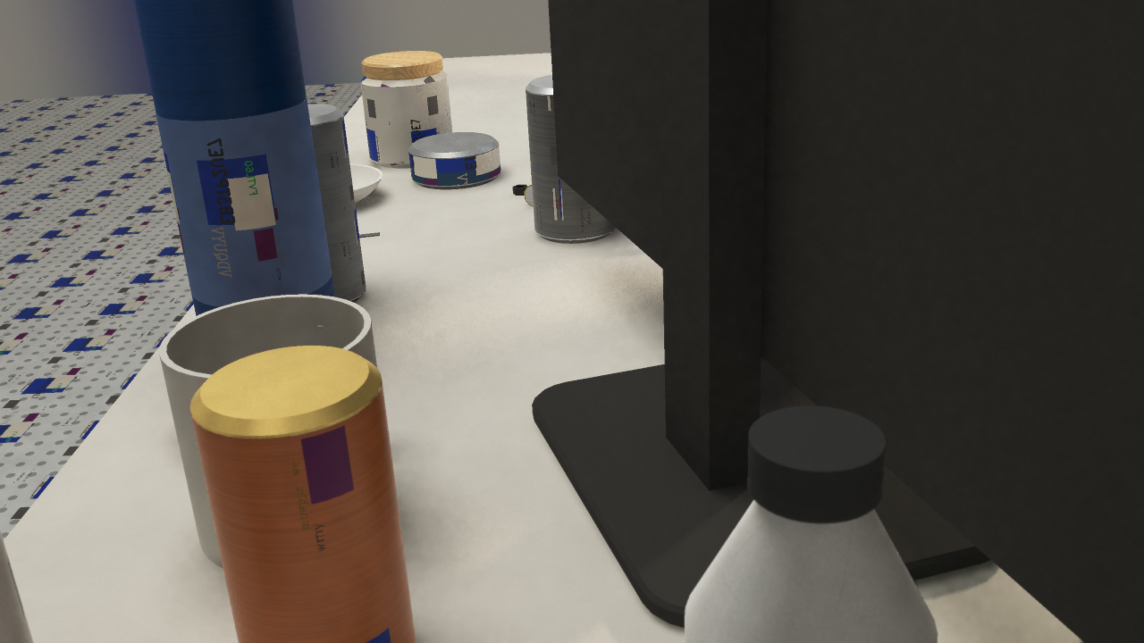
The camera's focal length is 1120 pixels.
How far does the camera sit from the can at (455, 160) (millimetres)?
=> Approx. 1021 millimetres
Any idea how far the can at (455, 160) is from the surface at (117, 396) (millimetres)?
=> Approx. 1475 millimetres
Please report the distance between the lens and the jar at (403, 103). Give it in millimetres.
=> Approx. 1082 millimetres
